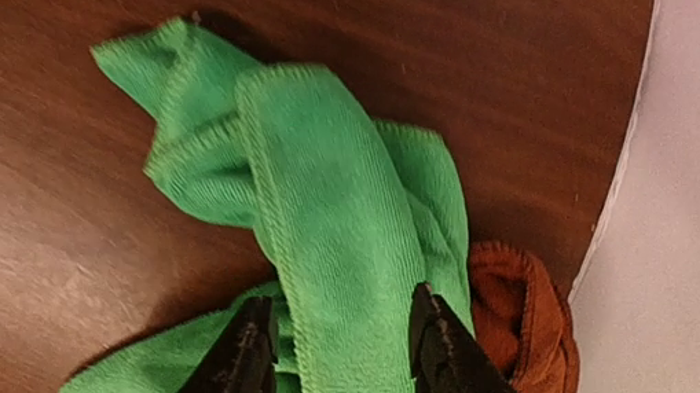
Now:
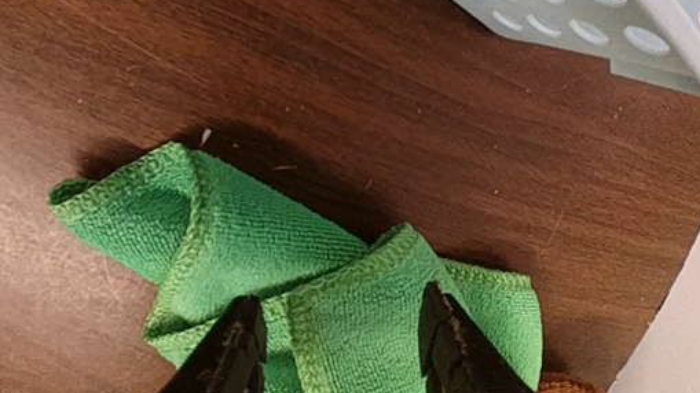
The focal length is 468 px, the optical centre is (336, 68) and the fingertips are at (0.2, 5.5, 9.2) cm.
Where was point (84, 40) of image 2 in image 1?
out of view
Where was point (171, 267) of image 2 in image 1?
[166, 87]
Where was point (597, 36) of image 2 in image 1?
out of view
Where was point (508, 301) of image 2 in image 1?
[422, 152]
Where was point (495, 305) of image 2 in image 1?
[413, 156]
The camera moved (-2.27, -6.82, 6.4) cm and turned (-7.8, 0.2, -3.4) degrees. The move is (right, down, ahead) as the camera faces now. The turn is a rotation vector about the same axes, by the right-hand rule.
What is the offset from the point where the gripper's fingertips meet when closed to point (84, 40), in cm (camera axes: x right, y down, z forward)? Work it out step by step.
In image 1: out of view, so can't triangulate
Estimated depth: about 11.1 cm
Right of the camera: about -6.7 cm
Down from the camera: about -0.7 cm
From the fingertips = (right, down, depth) - fingertips = (-6.7, -0.7, 11.1) - (0.2, 5.5, 9.2) = (-6.9, -6.2, 1.9) cm
Would closing now pinch that exact spot? no
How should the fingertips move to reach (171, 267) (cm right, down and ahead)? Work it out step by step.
In image 1: (166, 87)
Lens distortion: too large to triangulate
Estimated depth: about 10.5 cm
Right of the camera: about -4.2 cm
Down from the camera: about 5.0 cm
From the fingertips = (right, down, depth) - fingertips = (-4.2, 5.0, 10.5) - (0.2, 5.5, 9.2) = (-4.4, -0.5, 1.3) cm
Would closing now pinch that exact spot? maybe
